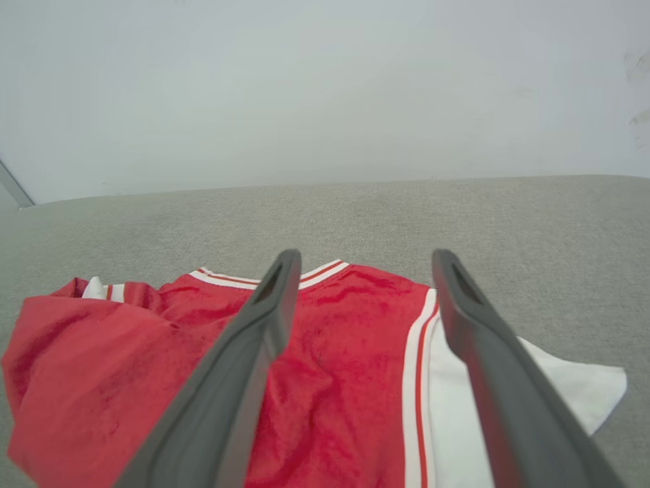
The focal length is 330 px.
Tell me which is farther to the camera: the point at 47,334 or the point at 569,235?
the point at 569,235

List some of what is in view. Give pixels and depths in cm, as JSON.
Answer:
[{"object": "garment", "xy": [338, 379], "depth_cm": 22.2}]

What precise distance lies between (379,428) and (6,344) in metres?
0.351

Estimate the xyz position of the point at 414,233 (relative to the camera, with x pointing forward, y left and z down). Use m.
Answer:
(0.343, -0.094, -0.011)

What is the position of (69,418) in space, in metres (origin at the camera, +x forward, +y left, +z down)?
(0.189, 0.139, 0.095)

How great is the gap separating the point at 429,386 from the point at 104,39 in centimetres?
78.0

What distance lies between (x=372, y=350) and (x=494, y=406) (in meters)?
0.176

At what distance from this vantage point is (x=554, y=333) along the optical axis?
0.742 ft

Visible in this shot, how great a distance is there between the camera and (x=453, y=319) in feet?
0.270

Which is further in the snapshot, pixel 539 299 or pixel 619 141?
pixel 619 141

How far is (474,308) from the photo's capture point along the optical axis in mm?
79

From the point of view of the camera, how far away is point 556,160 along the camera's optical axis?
1.813ft

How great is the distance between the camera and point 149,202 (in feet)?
1.782

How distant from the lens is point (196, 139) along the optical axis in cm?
70.6

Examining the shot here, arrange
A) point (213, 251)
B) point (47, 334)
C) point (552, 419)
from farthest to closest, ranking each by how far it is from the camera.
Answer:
point (213, 251), point (47, 334), point (552, 419)

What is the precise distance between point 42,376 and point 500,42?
644mm

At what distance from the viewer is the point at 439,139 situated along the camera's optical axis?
1.917 feet

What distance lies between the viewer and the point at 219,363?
0.235ft
